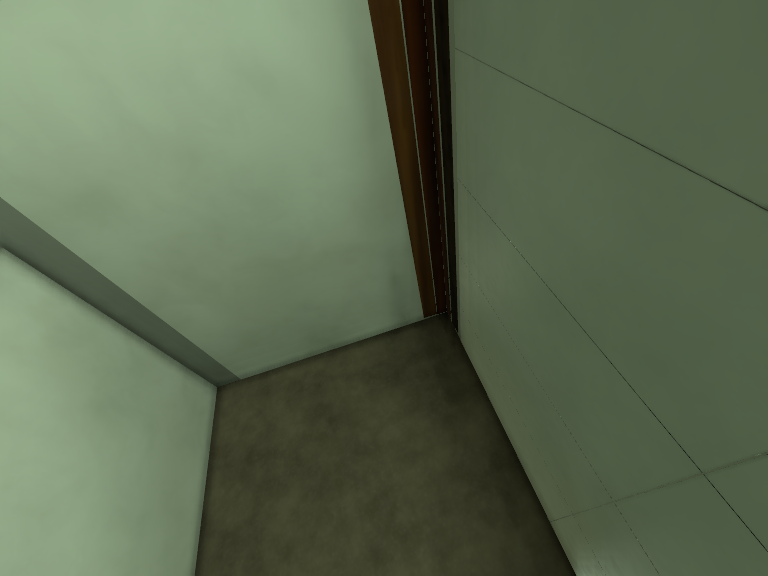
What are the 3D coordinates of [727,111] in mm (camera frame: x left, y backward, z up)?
(-201, -183, 104)

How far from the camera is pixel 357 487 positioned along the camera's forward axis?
923 mm

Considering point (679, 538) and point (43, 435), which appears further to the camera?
point (43, 435)

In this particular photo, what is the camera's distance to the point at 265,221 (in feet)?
2.526

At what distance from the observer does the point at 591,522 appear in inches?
21.56

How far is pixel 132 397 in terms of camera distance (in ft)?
2.800

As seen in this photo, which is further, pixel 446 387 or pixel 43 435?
pixel 446 387

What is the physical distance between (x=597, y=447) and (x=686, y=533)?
0.407 feet

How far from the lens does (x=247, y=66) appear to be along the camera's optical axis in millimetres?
547

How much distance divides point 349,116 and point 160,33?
12.75 inches

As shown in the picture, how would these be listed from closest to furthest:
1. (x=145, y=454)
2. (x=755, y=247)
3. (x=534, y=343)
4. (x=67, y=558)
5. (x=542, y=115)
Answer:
(x=755, y=247)
(x=542, y=115)
(x=534, y=343)
(x=67, y=558)
(x=145, y=454)

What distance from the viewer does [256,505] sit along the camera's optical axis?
0.945 meters

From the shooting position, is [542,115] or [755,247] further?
[542,115]

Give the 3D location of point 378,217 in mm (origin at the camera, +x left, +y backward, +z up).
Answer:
(15, -844, 191)

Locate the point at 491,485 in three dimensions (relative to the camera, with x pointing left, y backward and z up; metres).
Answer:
(-0.298, -0.862, -0.547)

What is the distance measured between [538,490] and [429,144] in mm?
907

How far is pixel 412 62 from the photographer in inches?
23.76

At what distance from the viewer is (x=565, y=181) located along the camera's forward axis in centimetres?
33.5

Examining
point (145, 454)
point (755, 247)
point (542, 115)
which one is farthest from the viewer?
point (145, 454)

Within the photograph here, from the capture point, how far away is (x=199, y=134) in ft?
1.978

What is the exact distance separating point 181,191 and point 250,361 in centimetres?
69.8

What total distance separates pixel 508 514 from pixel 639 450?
613 millimetres

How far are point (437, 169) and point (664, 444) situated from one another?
25.89 inches
